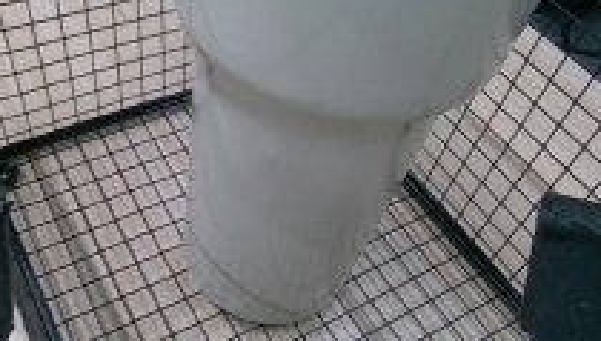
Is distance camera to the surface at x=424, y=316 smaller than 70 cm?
Yes
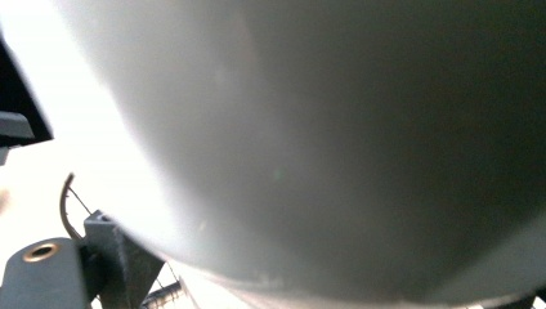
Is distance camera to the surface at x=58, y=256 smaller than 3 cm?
No
